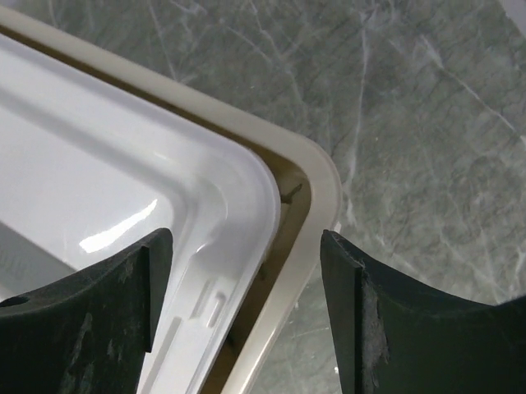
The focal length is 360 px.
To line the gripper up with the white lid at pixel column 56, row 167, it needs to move 102 mm left.
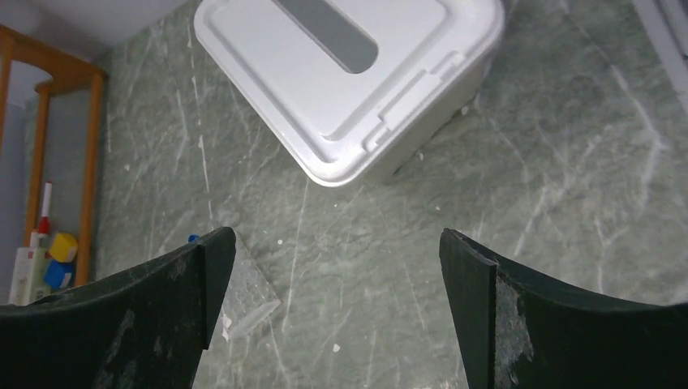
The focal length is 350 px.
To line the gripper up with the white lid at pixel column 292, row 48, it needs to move 52 mm left.
